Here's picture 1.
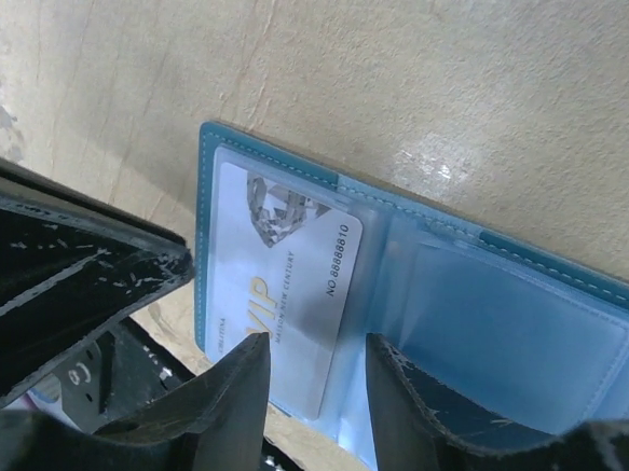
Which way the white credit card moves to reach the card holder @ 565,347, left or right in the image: right.
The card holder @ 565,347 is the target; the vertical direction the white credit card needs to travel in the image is down.
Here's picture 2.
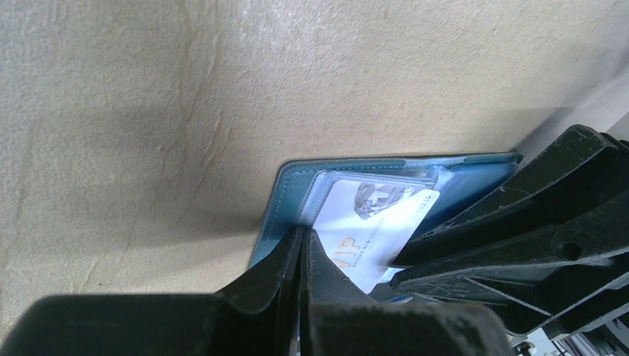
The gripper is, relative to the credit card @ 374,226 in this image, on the left.
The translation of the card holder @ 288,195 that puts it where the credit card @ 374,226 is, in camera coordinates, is 39 mm right, 17 mm down and 27 mm forward.
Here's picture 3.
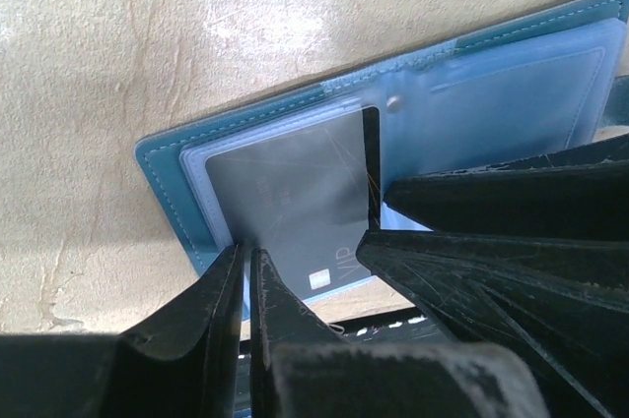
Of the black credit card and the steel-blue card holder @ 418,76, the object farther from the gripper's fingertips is the steel-blue card holder.
